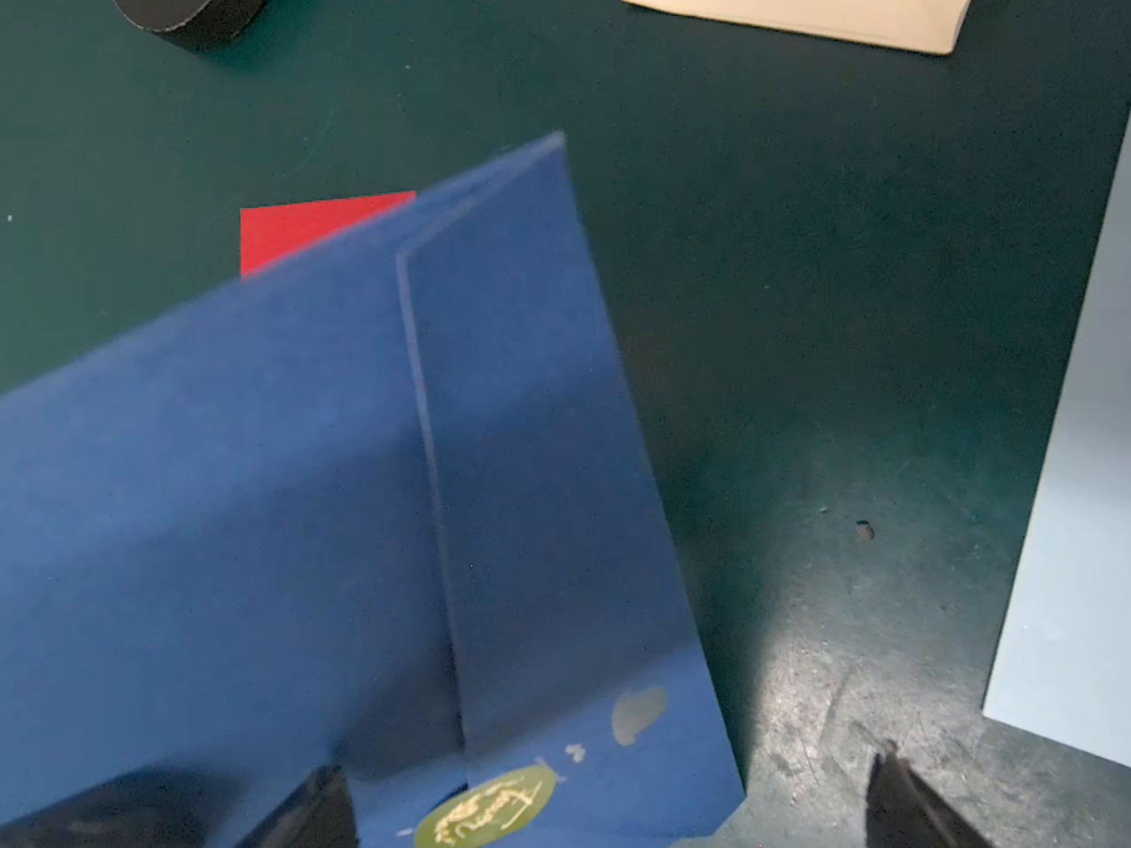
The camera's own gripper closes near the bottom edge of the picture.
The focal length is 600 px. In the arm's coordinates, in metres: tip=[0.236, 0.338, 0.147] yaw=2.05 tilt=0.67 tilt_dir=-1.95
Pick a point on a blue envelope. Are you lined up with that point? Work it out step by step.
Blue envelope: pixel (294, 540)
Where the gripper would land if lowered vertically: (773, 624)
Gap right in the picture ≈ -0.030 m
Gap up in the picture ≈ 0.040 m
Picture right, in the arm's axes = (cos(yaw), sin(yaw)) = (cos(2.05), sin(2.05)) = (-0.461, 0.887)
Picture up, in the arm's axes = (-sin(yaw), cos(yaw)) = (-0.887, -0.461)
Move = gap right × picture right + gap up × picture up = -0.030 × (-0.461, 0.887) + 0.040 × (-0.887, -0.461) = (-0.022, -0.045) m
New position = tip + move = (0.236, 0.338) + (-0.022, -0.045) = (0.214, 0.293) m
Length of the move = √((-0.022)² + (-0.045)²) = 0.050 m
Lined up (within 0.02 m)? 0.050 ≥ 0.02, so no
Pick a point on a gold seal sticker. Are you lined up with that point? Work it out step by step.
Gold seal sticker: pixel (497, 808)
Where the gripper would land if lowered vertically: (773, 624)
Gap right in the picture ≈ -0.043 m
Gap up in the picture ≈ -0.024 m
Picture right, in the arm's axes = (cos(yaw), sin(yaw)) = (cos(2.05), sin(2.05)) = (-0.461, 0.887)
Picture up, in the arm's axes = (-sin(yaw), cos(yaw)) = (-0.887, -0.461)
Move = gap right × picture right + gap up × picture up = -0.043 × (-0.461, 0.887) + (-0.024) × (-0.887, -0.461) = (0.041, -0.027) m
New position = tip + move = (0.236, 0.338) + (0.041, -0.027) = (0.277, 0.311) m
Length of the move = √(0.041² + (-0.027)²) = 0.049 m
Lined up (within 0.02 m)? 0.049 ≥ 0.02, so no
